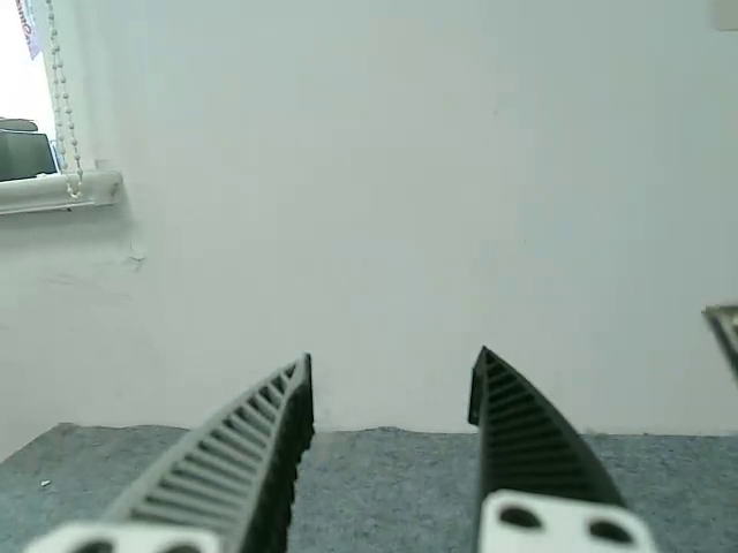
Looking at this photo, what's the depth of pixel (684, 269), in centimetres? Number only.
42.2
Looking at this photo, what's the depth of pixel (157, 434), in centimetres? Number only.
55.1
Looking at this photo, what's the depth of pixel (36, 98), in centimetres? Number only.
52.7
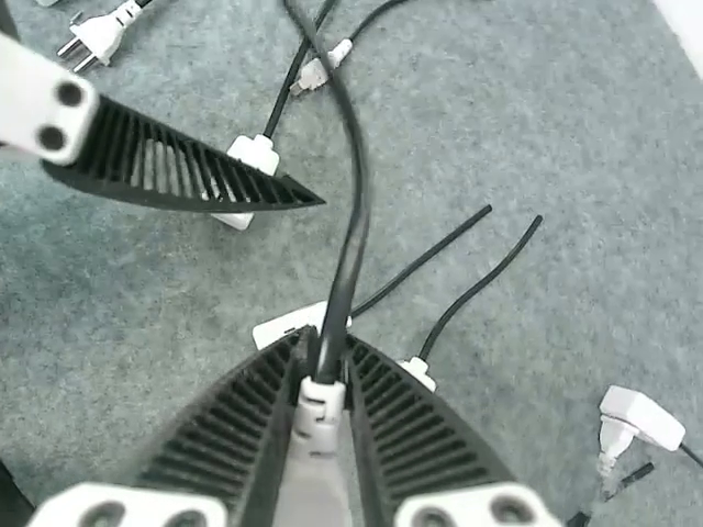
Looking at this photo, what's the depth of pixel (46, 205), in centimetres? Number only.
27.4
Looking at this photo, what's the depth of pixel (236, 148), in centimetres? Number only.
28.9
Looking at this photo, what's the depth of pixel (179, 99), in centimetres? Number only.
29.7
